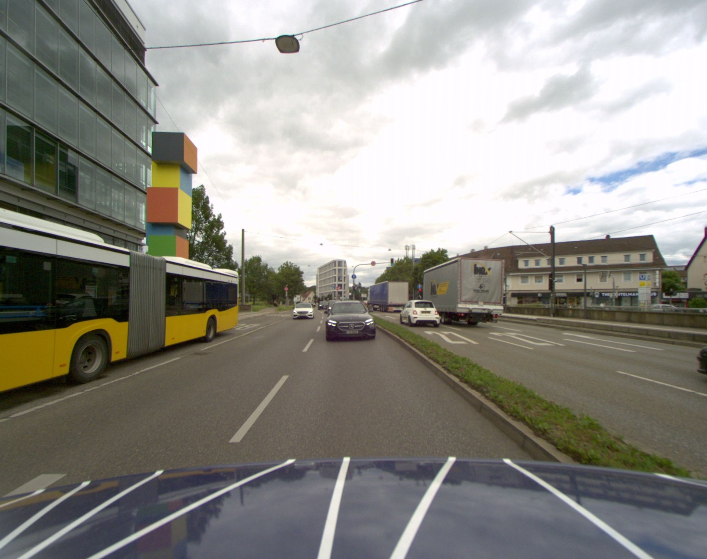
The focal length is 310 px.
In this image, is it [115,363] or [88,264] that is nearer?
[88,264]

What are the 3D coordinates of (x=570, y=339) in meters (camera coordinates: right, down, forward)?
(9.38, 2.60, 13.52)

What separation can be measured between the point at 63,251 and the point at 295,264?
187 ft

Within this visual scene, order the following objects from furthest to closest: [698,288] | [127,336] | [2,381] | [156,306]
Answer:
1. [698,288]
2. [156,306]
3. [127,336]
4. [2,381]

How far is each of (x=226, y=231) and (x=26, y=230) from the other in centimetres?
3640

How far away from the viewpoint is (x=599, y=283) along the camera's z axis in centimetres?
5085

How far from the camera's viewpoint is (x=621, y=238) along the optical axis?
2125 inches

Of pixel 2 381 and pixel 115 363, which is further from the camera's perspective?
pixel 115 363

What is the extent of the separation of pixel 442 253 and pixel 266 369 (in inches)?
2229

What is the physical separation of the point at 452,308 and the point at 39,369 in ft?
53.8

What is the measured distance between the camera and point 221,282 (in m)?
13.1

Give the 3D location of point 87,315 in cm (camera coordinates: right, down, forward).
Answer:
(-529, 71, 607)

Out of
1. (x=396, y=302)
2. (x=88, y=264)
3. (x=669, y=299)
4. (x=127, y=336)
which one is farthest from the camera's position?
(x=669, y=299)

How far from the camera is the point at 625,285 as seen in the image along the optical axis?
4934 cm

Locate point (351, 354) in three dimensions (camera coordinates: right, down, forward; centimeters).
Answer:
(-7, 227, 932)

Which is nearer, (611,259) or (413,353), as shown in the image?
(413,353)

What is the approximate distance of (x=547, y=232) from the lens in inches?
1035

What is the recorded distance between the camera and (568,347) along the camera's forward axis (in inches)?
434

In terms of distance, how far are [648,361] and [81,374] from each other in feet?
45.6

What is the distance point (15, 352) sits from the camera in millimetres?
4579

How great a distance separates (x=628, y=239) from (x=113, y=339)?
69626 mm

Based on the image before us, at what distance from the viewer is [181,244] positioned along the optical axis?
792 inches

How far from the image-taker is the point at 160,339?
8.53 metres
